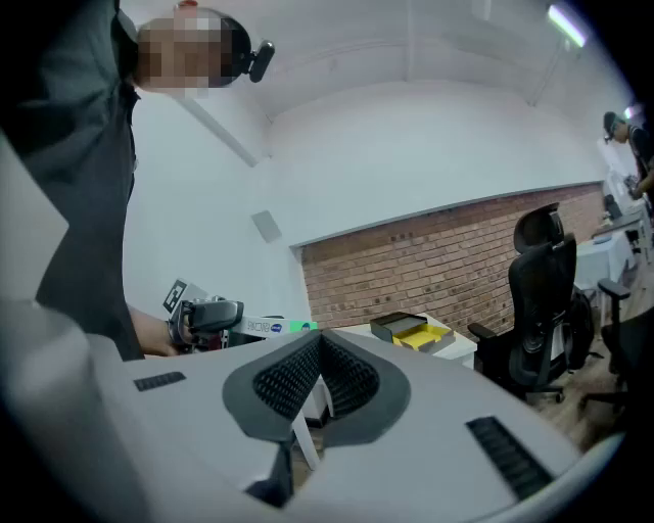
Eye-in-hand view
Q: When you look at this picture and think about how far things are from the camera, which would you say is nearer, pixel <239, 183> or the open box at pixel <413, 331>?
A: the open box at pixel <413, 331>
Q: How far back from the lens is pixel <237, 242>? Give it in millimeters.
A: approx. 812 mm
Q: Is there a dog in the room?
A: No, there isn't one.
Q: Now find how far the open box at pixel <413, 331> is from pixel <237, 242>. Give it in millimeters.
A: approx. 1021 mm
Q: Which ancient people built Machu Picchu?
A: The Inca
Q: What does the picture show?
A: A tilted wide-angle view of a white room with a brick lower wall, black office chairs, an open box with yellow inside, and a person in dark clothes standing close by.
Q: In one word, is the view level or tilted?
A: Tilted
